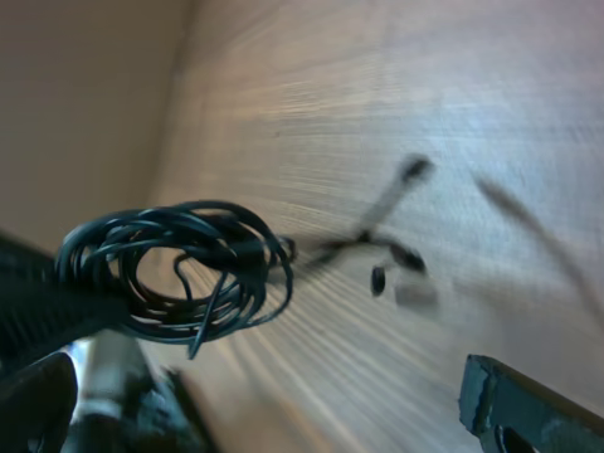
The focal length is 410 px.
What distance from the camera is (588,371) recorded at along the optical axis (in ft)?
0.582

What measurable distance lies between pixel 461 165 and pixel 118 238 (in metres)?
0.191

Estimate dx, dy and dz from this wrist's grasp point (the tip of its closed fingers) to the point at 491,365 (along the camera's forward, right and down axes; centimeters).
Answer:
(-0.5, 4.7, -0.5)

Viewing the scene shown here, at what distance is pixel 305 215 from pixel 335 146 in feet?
0.216

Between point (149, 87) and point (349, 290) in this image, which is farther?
point (149, 87)

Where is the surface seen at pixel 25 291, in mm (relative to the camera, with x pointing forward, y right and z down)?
(162, -116, 27)

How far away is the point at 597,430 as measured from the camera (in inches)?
2.53

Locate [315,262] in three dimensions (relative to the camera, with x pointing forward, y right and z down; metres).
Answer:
(0.342, 0.010, 0.030)

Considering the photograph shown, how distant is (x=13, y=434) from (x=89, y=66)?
0.869m

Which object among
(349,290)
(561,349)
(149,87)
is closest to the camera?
(561,349)

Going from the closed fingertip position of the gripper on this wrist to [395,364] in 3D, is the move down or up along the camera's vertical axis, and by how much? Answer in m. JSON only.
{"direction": "down", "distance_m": 0.051}

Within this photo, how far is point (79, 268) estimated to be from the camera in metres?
0.181

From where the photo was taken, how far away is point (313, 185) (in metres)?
0.361

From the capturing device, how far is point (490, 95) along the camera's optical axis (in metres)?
0.235

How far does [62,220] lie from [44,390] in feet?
2.774

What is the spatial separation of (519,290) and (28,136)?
85.4cm

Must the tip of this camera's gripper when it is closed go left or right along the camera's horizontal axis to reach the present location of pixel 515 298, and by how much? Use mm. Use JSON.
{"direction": "right", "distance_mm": 111}

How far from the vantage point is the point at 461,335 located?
0.740 ft

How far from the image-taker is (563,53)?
0.207 meters

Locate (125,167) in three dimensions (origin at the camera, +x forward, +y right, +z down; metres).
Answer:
(0.842, -0.377, -0.124)

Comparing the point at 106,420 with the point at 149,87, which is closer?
the point at 106,420

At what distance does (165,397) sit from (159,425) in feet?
0.153

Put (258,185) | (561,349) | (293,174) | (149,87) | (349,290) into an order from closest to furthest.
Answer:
(561,349), (349,290), (293,174), (258,185), (149,87)

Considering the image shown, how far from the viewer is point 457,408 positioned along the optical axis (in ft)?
0.724

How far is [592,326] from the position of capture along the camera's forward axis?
0.179 m

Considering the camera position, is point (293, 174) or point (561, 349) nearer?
point (561, 349)

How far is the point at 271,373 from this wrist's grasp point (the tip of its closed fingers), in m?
0.291
